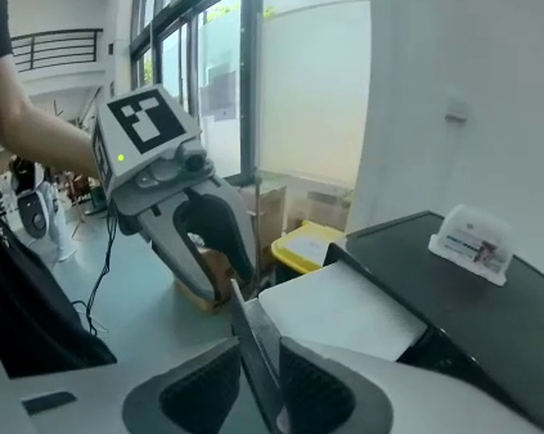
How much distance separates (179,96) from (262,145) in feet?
4.116

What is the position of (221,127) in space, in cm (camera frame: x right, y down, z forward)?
(-46.3, -85.4, 175.0)

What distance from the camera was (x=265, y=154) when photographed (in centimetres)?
159.3

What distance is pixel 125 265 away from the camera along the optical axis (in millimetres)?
1442

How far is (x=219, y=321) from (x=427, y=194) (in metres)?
1.290

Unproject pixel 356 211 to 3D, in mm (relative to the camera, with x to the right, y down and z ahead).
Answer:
(428, -36, 944)

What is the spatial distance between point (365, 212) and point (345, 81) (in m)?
0.793

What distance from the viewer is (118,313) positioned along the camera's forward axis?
1013mm

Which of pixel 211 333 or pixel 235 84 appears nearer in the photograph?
pixel 211 333

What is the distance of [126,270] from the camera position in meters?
1.387

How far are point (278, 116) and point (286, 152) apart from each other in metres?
0.276

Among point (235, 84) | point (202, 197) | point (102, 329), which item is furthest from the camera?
point (235, 84)

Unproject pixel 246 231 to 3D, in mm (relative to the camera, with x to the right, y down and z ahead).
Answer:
(-25, 14, 186)

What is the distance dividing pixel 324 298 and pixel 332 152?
3.845ft

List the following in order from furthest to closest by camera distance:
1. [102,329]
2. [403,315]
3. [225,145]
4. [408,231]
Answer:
[225,145], [102,329], [408,231], [403,315]

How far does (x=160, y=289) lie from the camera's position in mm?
1241

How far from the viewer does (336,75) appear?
1.044 metres

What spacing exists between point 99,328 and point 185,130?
1537 millimetres

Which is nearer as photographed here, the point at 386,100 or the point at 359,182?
the point at 386,100

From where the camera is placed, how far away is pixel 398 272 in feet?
0.830

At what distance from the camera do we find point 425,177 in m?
0.712

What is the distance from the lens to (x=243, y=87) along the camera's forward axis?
1.446m

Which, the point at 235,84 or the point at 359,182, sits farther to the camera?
the point at 235,84
